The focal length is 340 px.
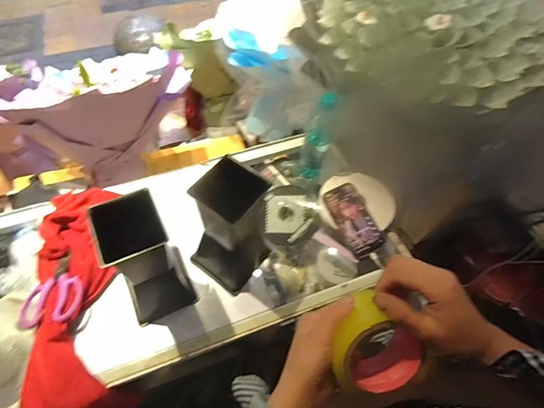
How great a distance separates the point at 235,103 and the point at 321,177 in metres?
0.842

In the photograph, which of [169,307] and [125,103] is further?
[125,103]

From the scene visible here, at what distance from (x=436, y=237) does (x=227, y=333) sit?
70.1cm

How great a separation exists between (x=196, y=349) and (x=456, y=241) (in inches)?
30.56

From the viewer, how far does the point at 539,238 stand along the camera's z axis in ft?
2.715

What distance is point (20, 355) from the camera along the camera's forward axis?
26.13 inches

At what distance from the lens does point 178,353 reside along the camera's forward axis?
56.6 centimetres

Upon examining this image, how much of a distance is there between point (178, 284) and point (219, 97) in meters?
1.197

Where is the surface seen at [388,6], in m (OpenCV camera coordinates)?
(0.207, -0.357, 0.635)

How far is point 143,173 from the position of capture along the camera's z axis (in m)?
1.223

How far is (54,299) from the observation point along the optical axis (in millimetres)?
561

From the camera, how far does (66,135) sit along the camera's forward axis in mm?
892

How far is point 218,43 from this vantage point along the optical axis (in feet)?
3.829

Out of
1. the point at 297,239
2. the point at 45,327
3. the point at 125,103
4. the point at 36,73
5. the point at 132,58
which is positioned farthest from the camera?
the point at 132,58

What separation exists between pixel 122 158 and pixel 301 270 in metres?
0.731

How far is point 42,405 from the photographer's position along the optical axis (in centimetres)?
48.4

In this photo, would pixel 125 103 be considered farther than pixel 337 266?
Yes

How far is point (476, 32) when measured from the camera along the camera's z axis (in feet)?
2.001

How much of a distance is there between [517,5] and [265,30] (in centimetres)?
92.1

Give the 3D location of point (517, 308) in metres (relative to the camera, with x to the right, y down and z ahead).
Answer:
(0.595, 0.257, 0.892)

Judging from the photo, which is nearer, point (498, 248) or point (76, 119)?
point (76, 119)

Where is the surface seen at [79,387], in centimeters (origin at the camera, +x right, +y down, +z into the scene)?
(-30.3, 28.7, 50.5)

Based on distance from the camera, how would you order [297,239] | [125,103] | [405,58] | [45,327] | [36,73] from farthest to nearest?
1. [36,73]
2. [125,103]
3. [297,239]
4. [405,58]
5. [45,327]
